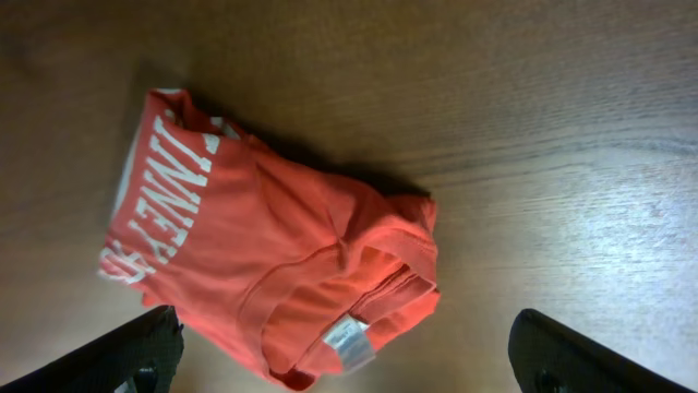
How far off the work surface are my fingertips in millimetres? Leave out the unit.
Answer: 151
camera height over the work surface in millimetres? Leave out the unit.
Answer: 214
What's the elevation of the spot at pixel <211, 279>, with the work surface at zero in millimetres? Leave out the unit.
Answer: 45
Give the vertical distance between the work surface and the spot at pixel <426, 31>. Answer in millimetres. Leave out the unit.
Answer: 0
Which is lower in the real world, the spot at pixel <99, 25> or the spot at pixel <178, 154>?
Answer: spot at pixel <99, 25>
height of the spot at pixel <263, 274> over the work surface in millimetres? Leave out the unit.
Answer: 41
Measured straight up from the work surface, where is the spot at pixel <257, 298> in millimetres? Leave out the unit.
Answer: 44
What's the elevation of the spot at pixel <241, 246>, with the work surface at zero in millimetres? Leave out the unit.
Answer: 43
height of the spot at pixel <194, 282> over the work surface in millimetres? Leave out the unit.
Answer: 45
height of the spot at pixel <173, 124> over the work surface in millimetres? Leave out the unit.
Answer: 40
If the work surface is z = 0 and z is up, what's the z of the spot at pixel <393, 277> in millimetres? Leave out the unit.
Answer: 25
